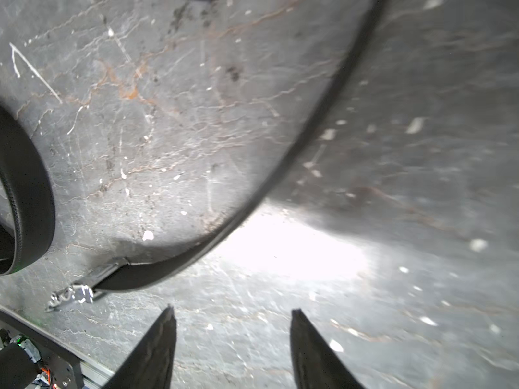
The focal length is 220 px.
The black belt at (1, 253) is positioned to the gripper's left.
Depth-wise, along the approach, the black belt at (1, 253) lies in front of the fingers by 138 millimetres.
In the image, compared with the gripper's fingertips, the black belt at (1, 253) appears higher.
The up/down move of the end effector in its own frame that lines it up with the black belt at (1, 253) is 86 millimetres down.
